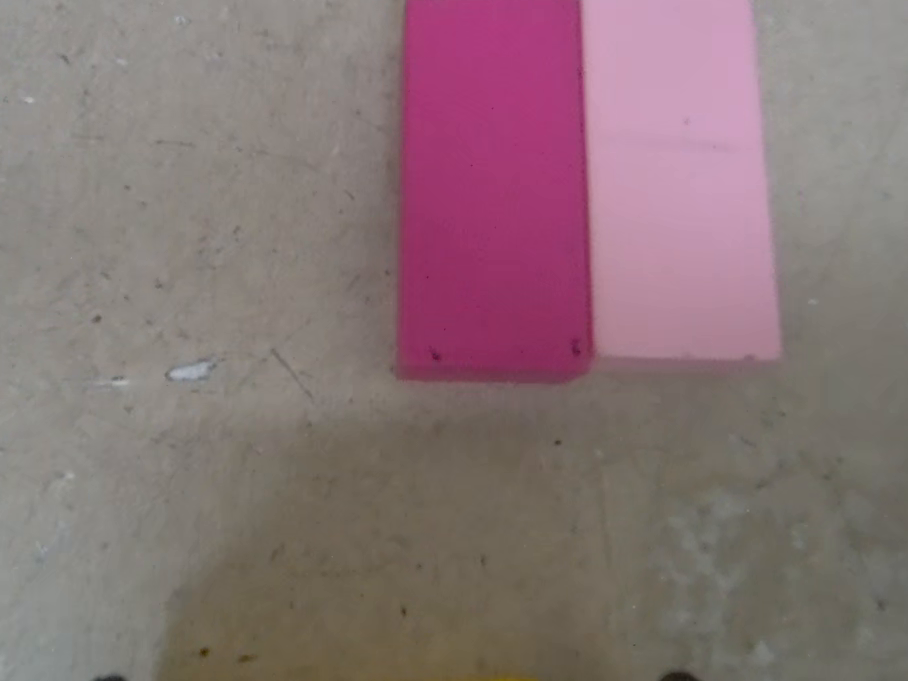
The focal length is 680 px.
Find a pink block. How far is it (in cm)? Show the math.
Position in the image: (495, 280)
Edge pixels: (401, 182), (585, 187)
Span in pixels = √((585 − 401)² + (187 − 182)²) = 184 px
Physical span ≈ 2.9 cm
Depth = focal length × physical span / span in pixels = 680 × 2.9 / 184 = 10.7 cm
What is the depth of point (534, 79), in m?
0.108
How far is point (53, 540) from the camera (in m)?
0.107
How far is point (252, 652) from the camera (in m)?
0.105
